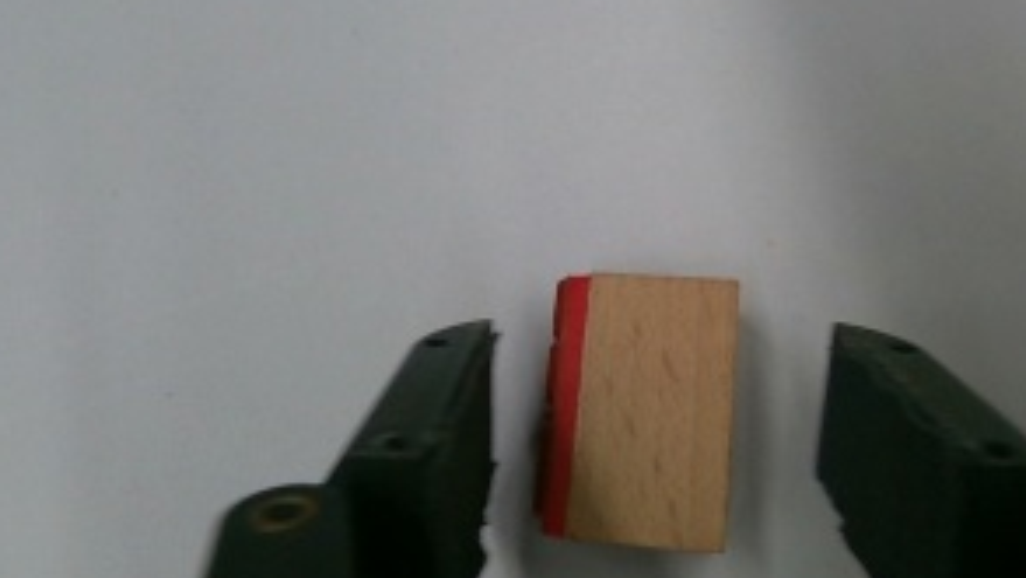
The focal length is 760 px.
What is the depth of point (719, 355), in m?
0.100
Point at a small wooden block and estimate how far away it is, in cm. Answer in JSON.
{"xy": [649, 415], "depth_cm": 9.9}
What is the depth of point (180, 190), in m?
0.131
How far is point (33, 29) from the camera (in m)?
0.141
